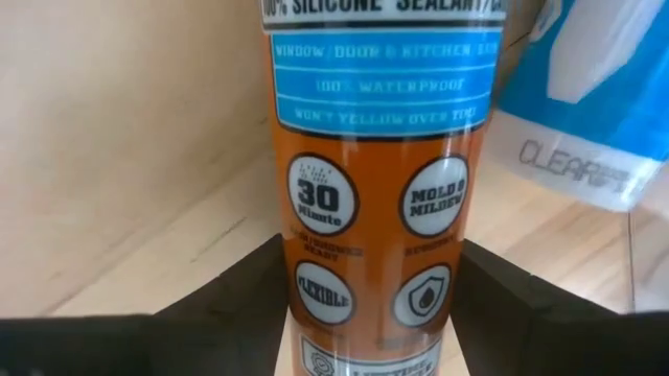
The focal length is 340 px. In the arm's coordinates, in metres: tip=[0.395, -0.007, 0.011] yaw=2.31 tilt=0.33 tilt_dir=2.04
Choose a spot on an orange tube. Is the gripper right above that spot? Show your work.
Orange tube: at (378, 188)
Spot straight below the gripper: (364, 247)
Error right in the image ≈ -0.012 m (as if seen from straight overhead; perspective puts the point's pixel right of the landing spot)
Error up in the image ≈ 0.036 m
Image right, in the arm's axes = (cos(yaw), sin(yaw)) = (cos(2.31), sin(2.31)) = (-0.674, 0.739)
Image up, in the arm's axes = (-sin(yaw), cos(yaw)) = (-0.739, -0.674)
Move = error right * image right + error up * image up = -0.012 * (-0.674, 0.739) + 0.036 * (-0.739, -0.674) = (-0.019, -0.033) m
New position = tip + move = (0.395, -0.007) + (-0.019, -0.033) = (0.376, -0.040) m
Distance to move = sqrt((-0.019)^2 + (-0.033)^2) = 0.038 m
Lined up (within 0.02 m)? 0.038 >= 0.02, so no
